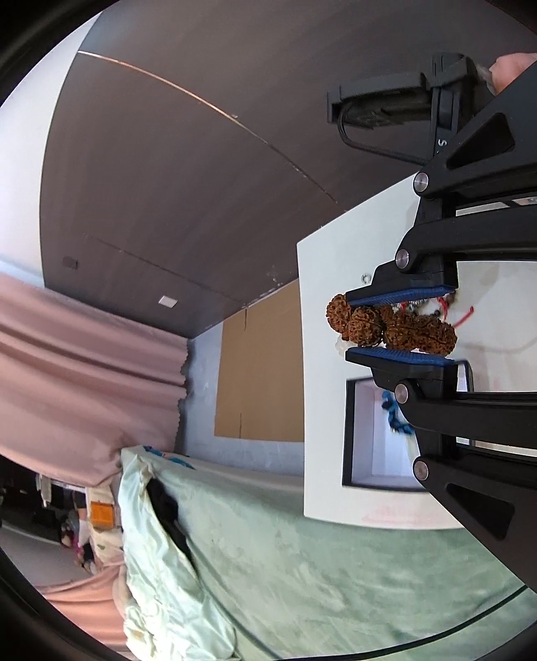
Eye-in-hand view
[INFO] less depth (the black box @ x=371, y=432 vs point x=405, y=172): The black box @ x=371, y=432
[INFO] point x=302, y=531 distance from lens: 10.5in
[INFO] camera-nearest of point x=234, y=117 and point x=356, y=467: Point x=356, y=467
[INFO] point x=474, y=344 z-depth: 7.9in
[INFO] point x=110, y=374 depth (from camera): 46.5in
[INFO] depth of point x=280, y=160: 23.7in
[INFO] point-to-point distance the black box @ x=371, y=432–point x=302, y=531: 7.2in
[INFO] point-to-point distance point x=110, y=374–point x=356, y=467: 57.2in
